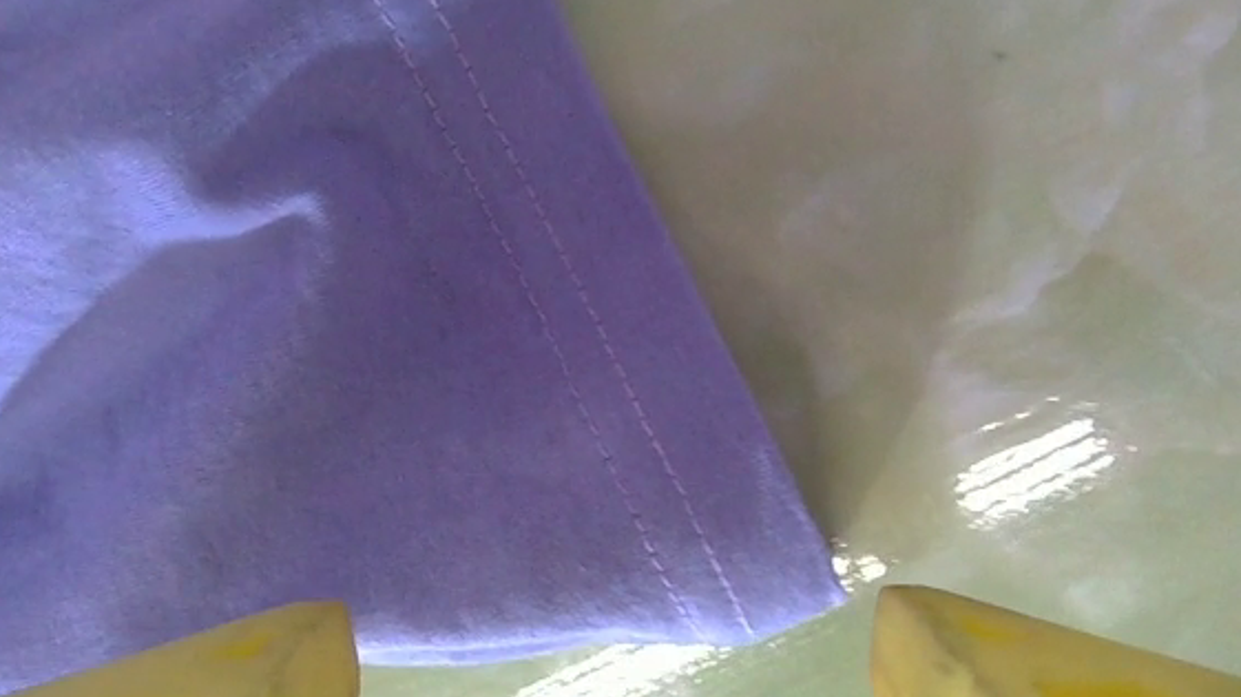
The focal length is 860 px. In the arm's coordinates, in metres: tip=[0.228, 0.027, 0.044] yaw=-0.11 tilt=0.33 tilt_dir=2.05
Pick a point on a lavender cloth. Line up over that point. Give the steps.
Lavender cloth: at (282, 253)
Spot straight below the gripper: (647, 530)
Error right in the image ≈ -0.051 m
Error up in the image ≈ 0.039 m
Image right, in the arm's axes = (cos(yaw), sin(yaw)) = (cos(-0.11), sin(-0.11)) = (0.994, -0.110)
Image up, in the arm's axes = (-sin(yaw), cos(yaw)) = (0.110, 0.994)
Move = error right · image right + error up · image up = -0.051 · (0.994, -0.110) + 0.039 · (0.110, 0.994) = (-0.046, 0.044) m
Target = tip + move = (0.228, 0.027) + (-0.046, 0.044) = (0.182, 0.071) m
Distance to move = √((-0.046)² + 0.044²) = 0.064 m
Lined up before the move (within 0.02 m)? 0.064 ≥ 0.02, so no
